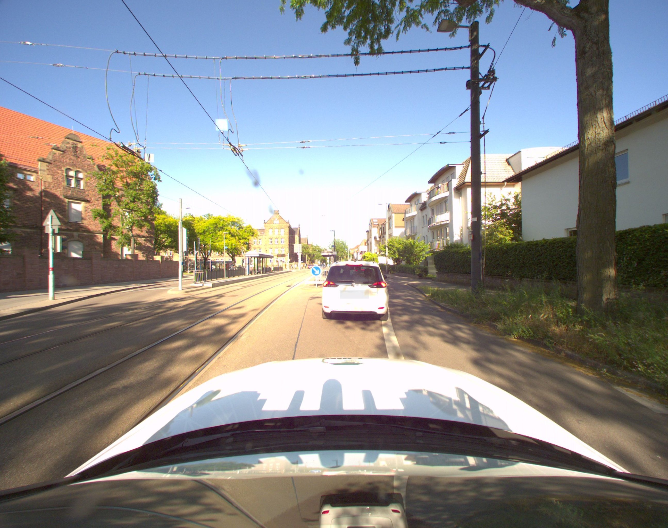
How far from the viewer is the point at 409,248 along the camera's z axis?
28.5 meters

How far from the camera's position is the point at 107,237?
30951mm

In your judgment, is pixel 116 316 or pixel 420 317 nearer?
pixel 420 317

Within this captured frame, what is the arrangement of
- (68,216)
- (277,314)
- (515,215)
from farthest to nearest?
(68,216), (515,215), (277,314)

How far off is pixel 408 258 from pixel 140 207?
129 feet

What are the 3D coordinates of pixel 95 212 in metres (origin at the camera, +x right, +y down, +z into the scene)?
(-28.13, -5.73, 28.98)

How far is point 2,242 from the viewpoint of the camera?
1597 centimetres

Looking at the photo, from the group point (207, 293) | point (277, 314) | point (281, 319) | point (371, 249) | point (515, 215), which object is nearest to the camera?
point (281, 319)

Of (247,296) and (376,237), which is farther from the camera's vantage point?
(376,237)

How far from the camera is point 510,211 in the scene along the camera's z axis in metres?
19.4

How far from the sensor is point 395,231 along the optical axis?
49594 millimetres

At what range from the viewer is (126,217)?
101 ft

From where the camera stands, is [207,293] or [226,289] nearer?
[207,293]

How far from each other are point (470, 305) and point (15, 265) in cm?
2408

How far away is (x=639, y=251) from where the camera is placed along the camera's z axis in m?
6.45

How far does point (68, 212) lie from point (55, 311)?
3150 cm

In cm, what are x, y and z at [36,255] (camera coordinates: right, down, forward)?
(-1901, -42, 1572)

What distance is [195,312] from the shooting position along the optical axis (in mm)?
8267

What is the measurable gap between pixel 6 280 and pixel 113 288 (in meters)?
4.59

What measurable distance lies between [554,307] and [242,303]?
966cm

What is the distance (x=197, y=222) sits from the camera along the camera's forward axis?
2164 inches

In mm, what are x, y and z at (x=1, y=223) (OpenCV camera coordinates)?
(-21082, -2384, 15632)

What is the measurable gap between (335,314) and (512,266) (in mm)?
9116
